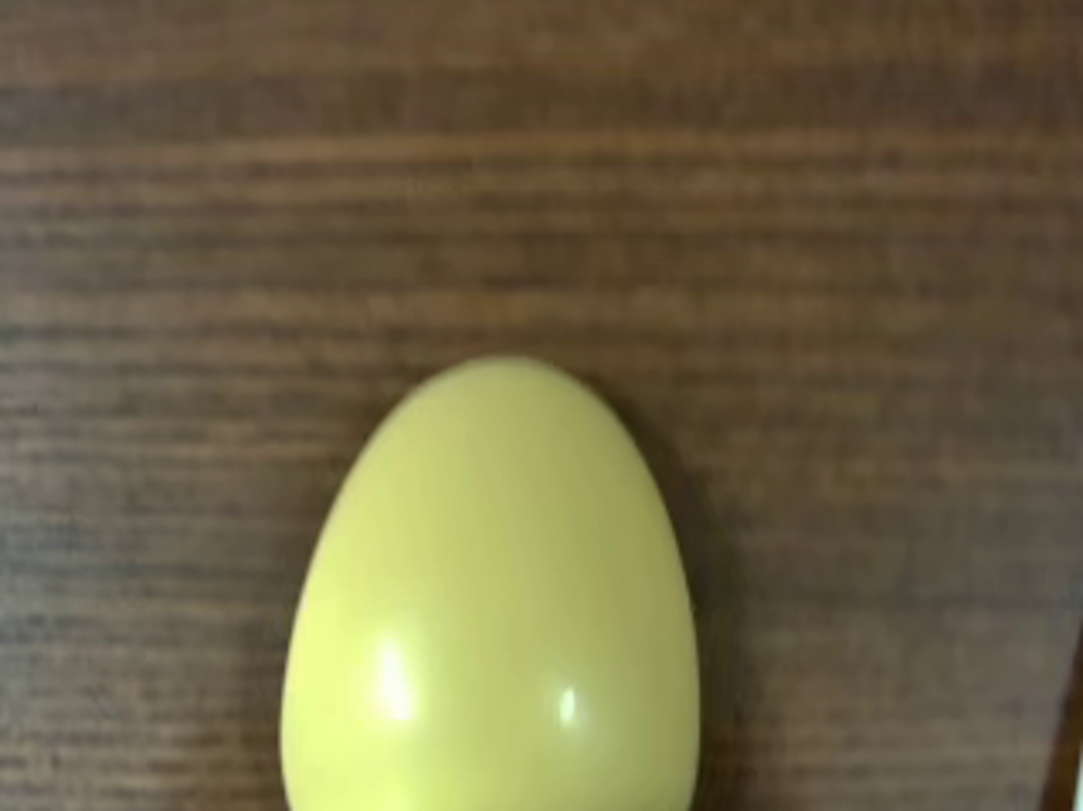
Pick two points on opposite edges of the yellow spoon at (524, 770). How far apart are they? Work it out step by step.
Real span ≈ 3.3 cm
Edges: (286, 770), (694, 770)
Span in the image = 694 - 286 = 408 px
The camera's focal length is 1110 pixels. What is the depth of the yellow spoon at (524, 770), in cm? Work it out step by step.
Distance from the camera = focal length * real span / span in the image = 1110 * 3.3 / 408 = 9.0 cm
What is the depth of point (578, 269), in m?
0.095
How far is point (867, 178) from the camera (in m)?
0.093
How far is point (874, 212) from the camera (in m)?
0.093
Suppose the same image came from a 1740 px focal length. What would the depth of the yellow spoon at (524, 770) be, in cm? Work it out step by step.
Distance from the camera = focal length * real span / span in the image = 1740 * 3.3 / 408 = 14.1 cm
